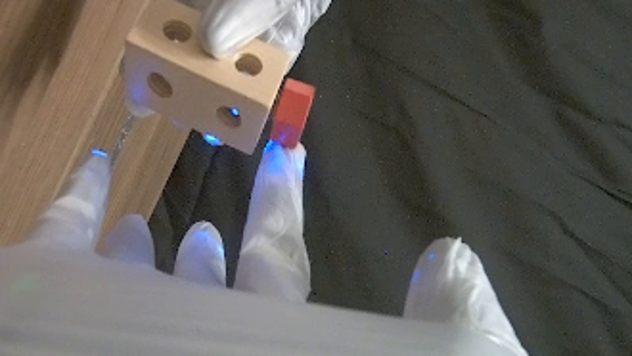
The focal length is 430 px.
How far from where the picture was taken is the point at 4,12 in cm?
21.3

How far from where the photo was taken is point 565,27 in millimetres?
823

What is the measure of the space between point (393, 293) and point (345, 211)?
0.15m

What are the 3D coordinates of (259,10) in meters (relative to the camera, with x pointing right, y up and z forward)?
(-0.025, 0.064, 0.180)

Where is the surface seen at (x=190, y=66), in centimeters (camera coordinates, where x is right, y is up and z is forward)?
(-5.0, 4.1, 16.5)

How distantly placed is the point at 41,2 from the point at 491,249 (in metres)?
0.72

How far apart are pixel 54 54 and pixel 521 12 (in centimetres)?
76.4

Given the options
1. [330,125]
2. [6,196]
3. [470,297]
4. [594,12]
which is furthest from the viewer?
[594,12]

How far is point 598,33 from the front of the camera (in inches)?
32.73

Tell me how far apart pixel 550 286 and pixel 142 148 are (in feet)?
2.23

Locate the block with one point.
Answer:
(293,110)

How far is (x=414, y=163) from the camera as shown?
75.5 cm

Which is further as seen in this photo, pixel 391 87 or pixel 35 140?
pixel 391 87

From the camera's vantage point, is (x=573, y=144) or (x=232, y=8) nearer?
(x=232, y=8)

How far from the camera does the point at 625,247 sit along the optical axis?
2.655 feet

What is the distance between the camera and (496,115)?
792 millimetres

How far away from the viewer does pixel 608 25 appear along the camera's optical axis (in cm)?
83.5

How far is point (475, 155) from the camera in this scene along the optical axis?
779mm
